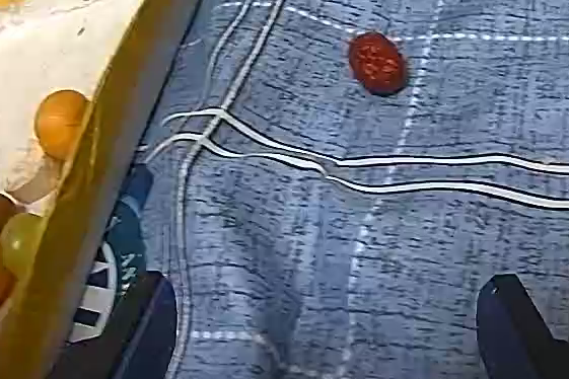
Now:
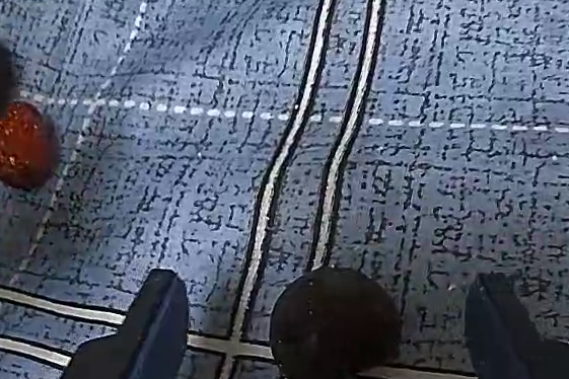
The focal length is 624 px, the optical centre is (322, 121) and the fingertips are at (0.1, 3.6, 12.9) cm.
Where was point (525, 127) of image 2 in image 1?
out of view
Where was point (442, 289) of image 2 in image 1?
out of view
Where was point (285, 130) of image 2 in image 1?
out of view
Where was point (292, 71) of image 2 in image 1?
out of view
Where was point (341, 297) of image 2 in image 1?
out of view
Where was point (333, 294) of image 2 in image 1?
out of view
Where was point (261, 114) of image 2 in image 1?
[562, 37]
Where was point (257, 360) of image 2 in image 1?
out of view
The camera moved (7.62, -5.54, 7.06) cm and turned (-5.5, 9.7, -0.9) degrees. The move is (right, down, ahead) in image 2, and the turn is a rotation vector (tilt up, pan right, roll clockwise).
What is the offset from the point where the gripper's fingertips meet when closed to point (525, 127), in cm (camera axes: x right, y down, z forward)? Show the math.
Match in image 1: out of view, so can't triangulate
Depth by eye: about 16.0 cm
Right of the camera: about 5.4 cm
Down from the camera: about 0.2 cm
From the fingertips = (right, down, depth) - fingertips = (5.4, 0.2, 16.0) - (0.1, 3.6, 12.9) = (5.3, -3.4, 3.1) cm
Would the fingertips close on that exact spot? no
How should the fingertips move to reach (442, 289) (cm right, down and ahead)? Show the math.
Match in image 1: out of view, so can't triangulate
Depth by eye: about 13.7 cm
Right of the camera = (x - centre x) * depth / focal length = (442 - 322) * 13.7 / 624 = 2.6 cm
Down from the camera = (y - centre y) * depth / focal length = (289 - 121) * 13.7 / 624 = 3.7 cm
From the fingertips = (right, down, depth) - fingertips = (2.6, 3.7, 13.7) - (0.1, 3.6, 12.9) = (2.5, 0.1, 0.8) cm
Would the fingertips close on that exact spot? maybe
